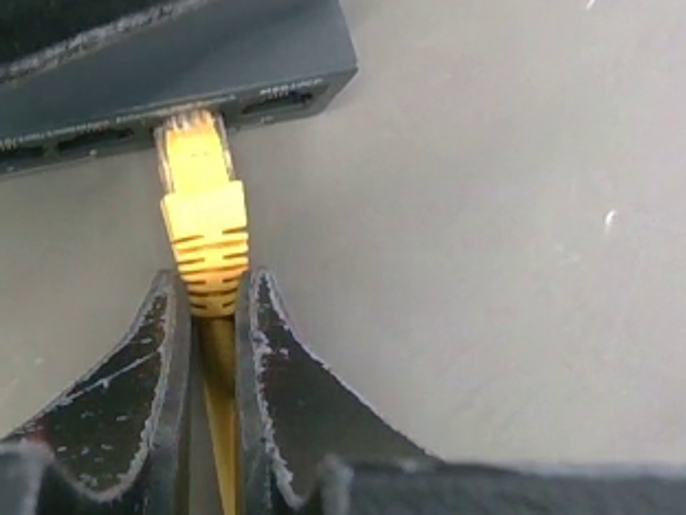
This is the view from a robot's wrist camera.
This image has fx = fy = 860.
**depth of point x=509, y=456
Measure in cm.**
Roughly 16.5 cm

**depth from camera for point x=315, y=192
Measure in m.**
Roughly 0.163 m

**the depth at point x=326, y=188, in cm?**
Roughly 16.3 cm

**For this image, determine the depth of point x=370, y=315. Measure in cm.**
Roughly 16.2 cm

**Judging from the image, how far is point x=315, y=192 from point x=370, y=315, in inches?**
Roughly 1.0 in

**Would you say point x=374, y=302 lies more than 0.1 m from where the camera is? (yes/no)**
Yes

